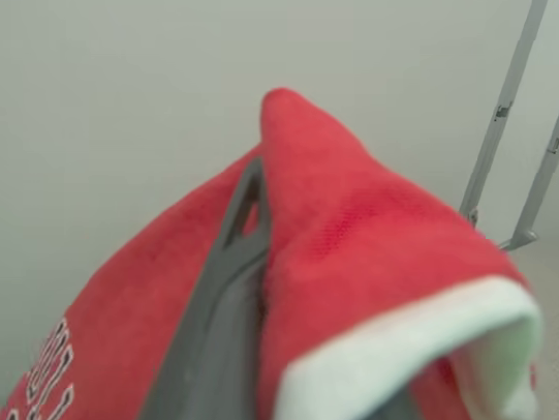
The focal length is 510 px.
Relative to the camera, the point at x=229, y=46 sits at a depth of 62 cm.
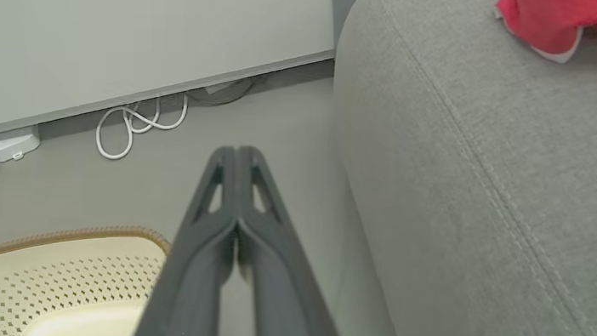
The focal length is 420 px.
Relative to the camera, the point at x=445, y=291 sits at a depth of 27 cm.
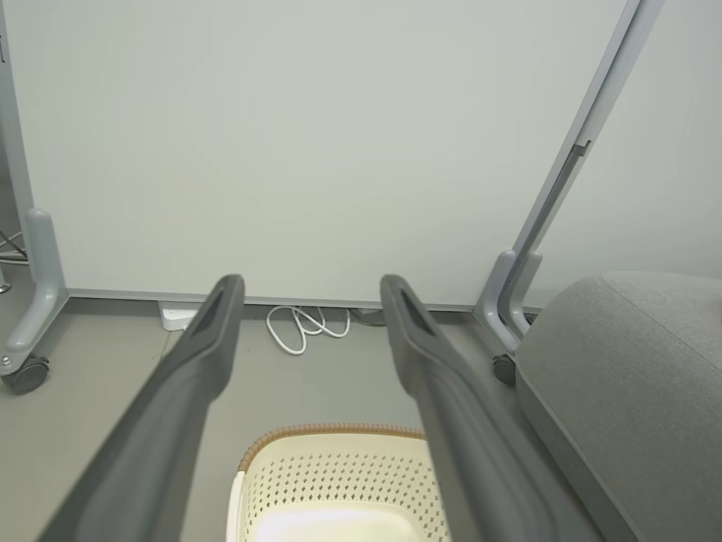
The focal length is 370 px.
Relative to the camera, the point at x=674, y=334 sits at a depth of 50 cm.
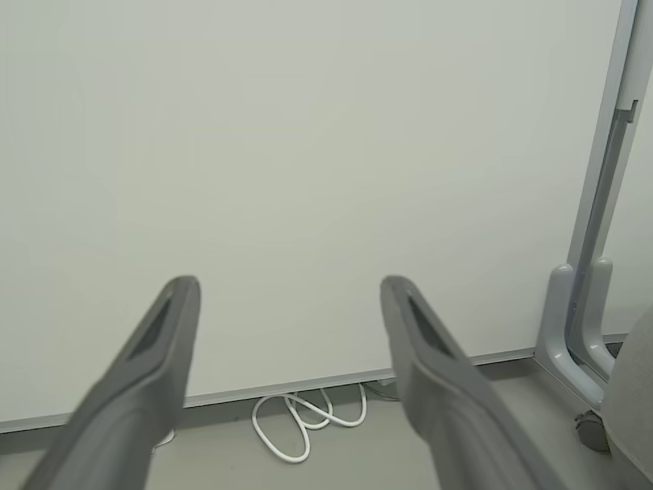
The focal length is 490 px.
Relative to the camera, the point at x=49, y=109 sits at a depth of 55 cm.
